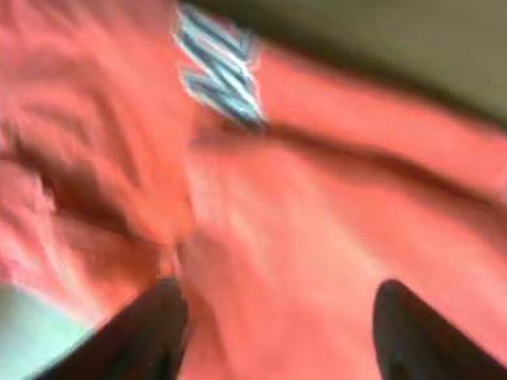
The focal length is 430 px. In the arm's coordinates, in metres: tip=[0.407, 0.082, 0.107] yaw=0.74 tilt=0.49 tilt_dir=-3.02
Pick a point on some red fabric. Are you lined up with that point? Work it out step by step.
Red fabric: at (376, 190)
Where the gripper would land: (367, 196)
Error right in the picture ≈ 0.003 m
Error up in the picture ≈ 0.003 m
Picture right, in the arm's axes = (cos(yaw), sin(yaw)) = (cos(0.74), sin(0.74)) = (0.738, 0.674)
Picture up, in the arm's axes = (-sin(yaw), cos(yaw)) = (-0.674, 0.738)
Move = error right × picture right + error up × picture up = 0.003 × (0.738, 0.674) + 0.003 × (-0.674, 0.738) = (0.000, 0.004) m
New position = tip + move = (0.407, 0.082) + (0.000, 0.004) = (0.407, 0.086) m
Distance to move = √(0.000² + 0.004²) = 0.004 m
Lined up (within 0.02 m)? 0.004 < 0.02, so yes
